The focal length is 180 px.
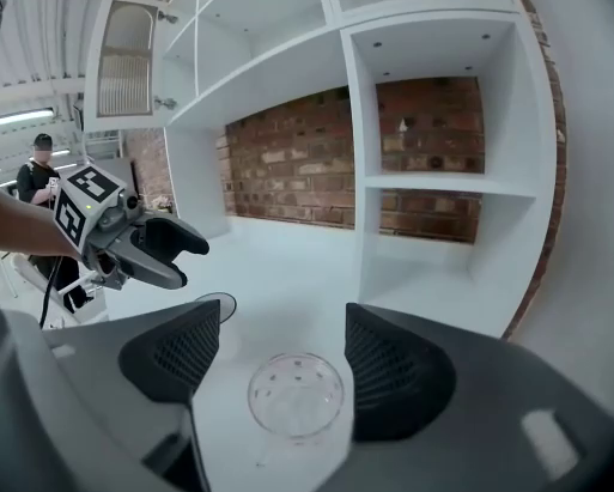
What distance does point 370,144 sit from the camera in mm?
295

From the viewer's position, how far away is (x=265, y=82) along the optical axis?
1.110ft

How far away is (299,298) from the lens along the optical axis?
0.430m

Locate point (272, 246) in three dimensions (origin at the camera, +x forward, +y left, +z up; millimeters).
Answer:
(713, 137, -2)

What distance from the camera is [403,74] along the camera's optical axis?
29.5cm

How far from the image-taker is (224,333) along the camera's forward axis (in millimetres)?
331

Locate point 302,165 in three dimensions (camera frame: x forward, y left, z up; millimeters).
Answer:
(647, 14, 304)

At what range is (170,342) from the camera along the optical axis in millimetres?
52

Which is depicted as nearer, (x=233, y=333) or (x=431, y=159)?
(x=233, y=333)

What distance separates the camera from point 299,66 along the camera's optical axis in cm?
28.5

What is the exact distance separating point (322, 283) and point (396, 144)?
45.8cm

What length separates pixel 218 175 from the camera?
0.782 metres

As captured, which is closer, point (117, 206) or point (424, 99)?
point (117, 206)

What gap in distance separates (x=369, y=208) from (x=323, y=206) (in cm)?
36.3

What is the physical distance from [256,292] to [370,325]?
413mm

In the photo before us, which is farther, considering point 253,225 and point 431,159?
point 253,225

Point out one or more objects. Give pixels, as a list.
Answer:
- person (41, 169)
- clear cup (296, 395)

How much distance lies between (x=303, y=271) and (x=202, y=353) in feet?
1.533
